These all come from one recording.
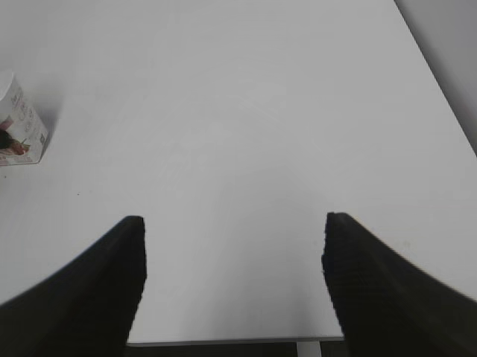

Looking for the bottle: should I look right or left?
left
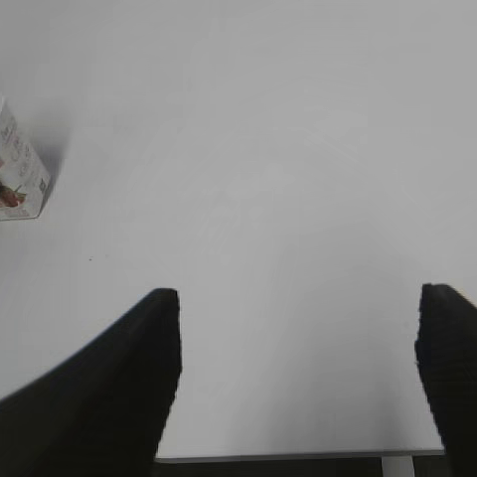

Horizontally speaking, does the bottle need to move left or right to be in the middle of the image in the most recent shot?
right
